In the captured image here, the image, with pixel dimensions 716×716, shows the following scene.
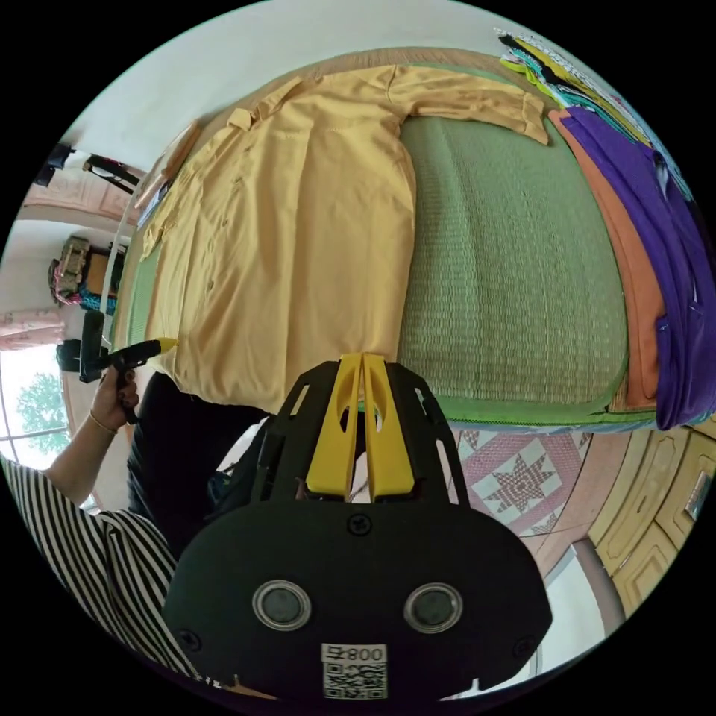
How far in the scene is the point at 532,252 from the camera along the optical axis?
0.14 metres

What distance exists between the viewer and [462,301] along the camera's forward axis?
0.558 feet

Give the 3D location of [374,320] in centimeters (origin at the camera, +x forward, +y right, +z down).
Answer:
(18.7, 1.3, -3.9)

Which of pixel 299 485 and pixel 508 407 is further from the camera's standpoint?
pixel 508 407

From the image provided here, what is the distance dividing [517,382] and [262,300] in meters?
0.29

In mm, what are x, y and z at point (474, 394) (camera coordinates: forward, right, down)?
(168, 101, 28)

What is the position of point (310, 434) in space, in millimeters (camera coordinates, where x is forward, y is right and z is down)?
(73, -19, 26)

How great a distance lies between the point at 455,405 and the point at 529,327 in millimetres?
100

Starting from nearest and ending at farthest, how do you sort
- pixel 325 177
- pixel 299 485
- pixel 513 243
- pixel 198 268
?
pixel 299 485 < pixel 513 243 < pixel 325 177 < pixel 198 268

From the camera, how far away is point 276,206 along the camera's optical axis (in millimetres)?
235

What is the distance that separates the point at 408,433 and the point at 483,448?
808 mm

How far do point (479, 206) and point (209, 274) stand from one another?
0.39 m

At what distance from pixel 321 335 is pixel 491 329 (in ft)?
0.52

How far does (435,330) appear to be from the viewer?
0.586 ft

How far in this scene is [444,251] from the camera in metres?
0.17

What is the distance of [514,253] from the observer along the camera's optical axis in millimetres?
151

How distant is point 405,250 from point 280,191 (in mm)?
226

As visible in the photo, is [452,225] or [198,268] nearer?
[452,225]

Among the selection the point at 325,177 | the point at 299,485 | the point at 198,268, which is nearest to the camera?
the point at 299,485

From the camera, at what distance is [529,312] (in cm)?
15.0

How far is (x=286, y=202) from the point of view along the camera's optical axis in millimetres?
228

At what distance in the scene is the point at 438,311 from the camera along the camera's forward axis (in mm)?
177

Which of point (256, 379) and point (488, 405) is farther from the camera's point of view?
point (256, 379)
